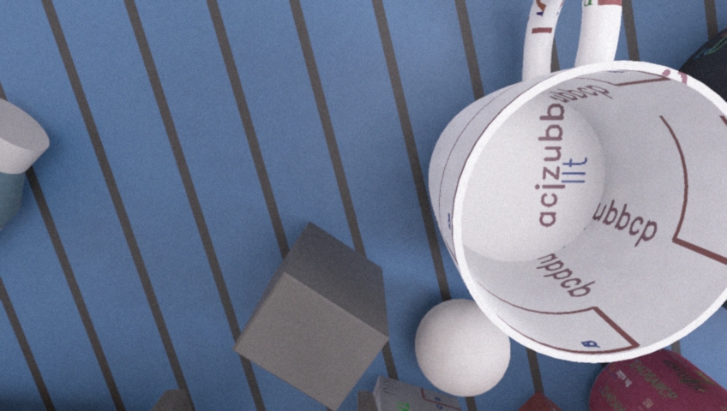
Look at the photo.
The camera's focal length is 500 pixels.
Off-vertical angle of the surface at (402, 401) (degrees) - 0°
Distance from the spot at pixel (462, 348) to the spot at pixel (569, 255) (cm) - 6.0 cm
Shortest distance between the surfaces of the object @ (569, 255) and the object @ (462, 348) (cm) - 1.5 cm
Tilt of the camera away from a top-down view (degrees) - 11°
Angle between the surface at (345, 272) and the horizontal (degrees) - 90°
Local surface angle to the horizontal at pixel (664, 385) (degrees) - 90°
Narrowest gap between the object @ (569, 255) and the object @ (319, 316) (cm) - 3.0 cm
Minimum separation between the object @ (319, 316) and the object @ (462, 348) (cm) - 2.4 cm
